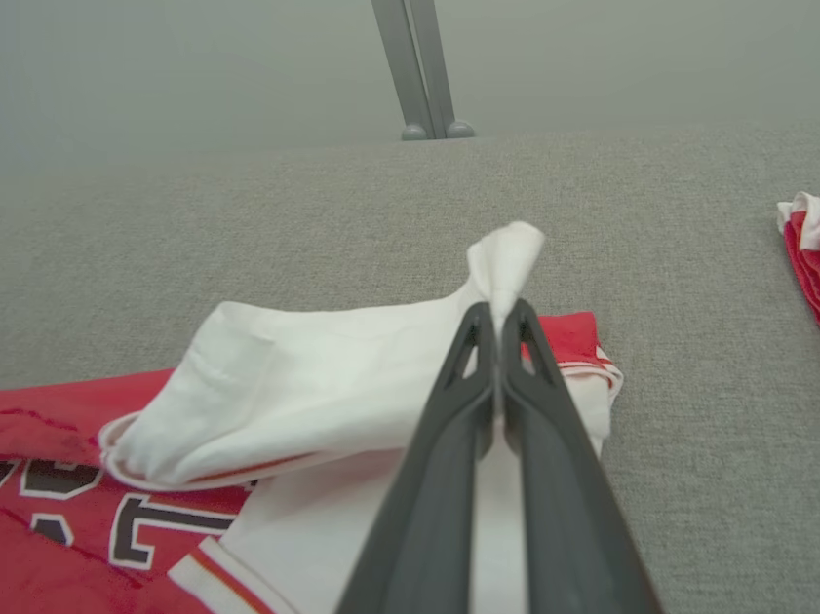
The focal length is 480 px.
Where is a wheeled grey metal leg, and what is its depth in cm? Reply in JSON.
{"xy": [418, 71], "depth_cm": 64.2}
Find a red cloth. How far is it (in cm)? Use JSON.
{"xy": [7, 542], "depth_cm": 18.0}
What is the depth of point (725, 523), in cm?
16.4
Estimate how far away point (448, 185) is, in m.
0.333
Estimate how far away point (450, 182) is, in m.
0.335
